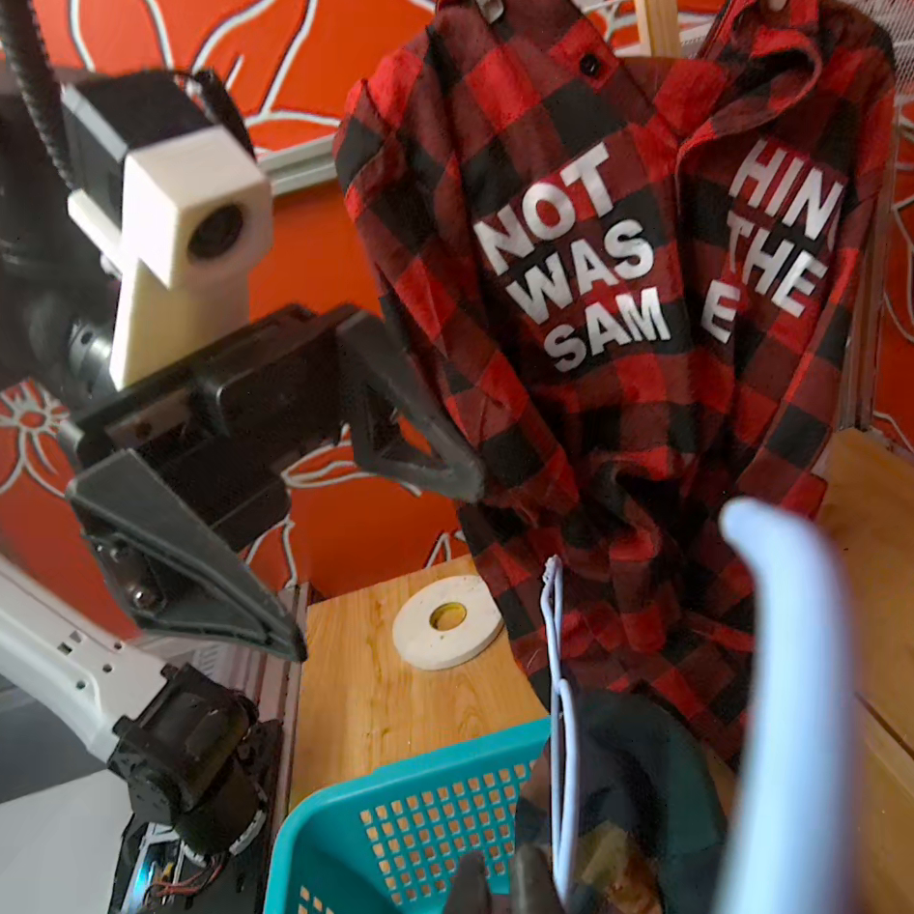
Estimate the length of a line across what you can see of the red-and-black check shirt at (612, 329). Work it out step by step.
Physical size ≈ 34.2 cm
Endpoints: (381, 283), (838, 375)
Apparent size = √((838 - 381)² + (375 - 283)²) = 466 px
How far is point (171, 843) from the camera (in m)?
0.547
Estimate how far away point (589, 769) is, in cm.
34.6
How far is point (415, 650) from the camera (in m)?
0.671
